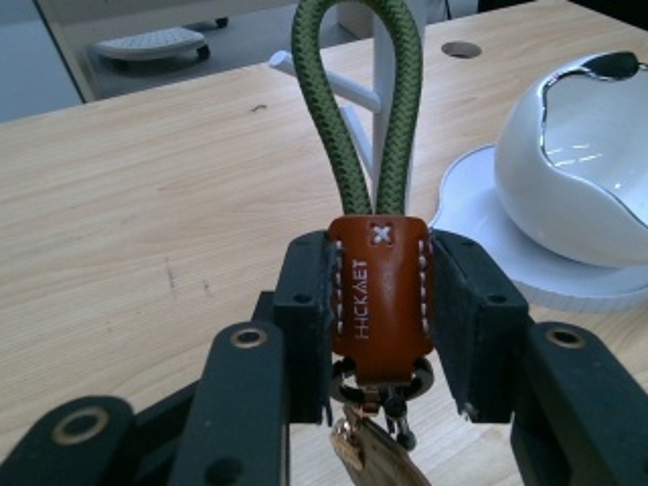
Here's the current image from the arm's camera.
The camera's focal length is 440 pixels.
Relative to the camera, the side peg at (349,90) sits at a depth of 17.4 centimeters.
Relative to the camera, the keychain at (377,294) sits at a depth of 9.4 centimeters.
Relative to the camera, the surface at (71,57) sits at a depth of 128.5 centimeters.
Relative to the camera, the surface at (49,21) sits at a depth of 120.9 centimeters.
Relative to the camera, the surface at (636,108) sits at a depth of 28.3 centimeters.
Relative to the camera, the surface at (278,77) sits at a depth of 49.8 centimeters.
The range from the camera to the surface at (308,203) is 34.8 centimeters.
